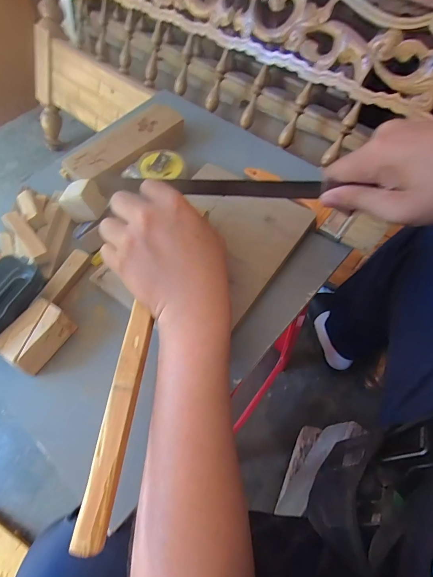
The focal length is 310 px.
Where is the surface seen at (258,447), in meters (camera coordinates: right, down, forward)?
(0.096, 0.373, 0.717)

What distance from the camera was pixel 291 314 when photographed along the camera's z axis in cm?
33.9

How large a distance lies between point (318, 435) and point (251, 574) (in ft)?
1.645

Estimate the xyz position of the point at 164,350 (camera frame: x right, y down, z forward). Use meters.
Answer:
(-0.041, 0.048, 0.234)

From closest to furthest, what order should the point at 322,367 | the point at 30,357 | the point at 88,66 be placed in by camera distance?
the point at 30,357 < the point at 322,367 < the point at 88,66

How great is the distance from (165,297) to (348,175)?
0.178 metres

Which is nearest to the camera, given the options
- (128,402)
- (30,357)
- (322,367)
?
(128,402)

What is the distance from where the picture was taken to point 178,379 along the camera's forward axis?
218mm

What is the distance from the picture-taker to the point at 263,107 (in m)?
0.800

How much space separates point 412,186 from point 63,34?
1.256 m

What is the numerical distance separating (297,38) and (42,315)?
69.2 centimetres

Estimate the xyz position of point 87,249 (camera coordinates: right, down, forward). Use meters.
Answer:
(-0.154, -0.045, 0.360)

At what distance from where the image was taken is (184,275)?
0.791 ft

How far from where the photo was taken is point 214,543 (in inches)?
7.25

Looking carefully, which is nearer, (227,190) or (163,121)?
(227,190)

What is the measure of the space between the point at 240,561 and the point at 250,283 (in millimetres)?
229

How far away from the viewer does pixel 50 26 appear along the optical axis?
3.196 ft

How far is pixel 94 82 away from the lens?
926 mm

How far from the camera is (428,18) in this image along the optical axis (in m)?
0.536

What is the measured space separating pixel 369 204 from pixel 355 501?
0.320 metres

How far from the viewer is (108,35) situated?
3.186 ft

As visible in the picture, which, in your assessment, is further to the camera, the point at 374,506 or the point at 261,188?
the point at 374,506

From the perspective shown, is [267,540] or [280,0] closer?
[267,540]
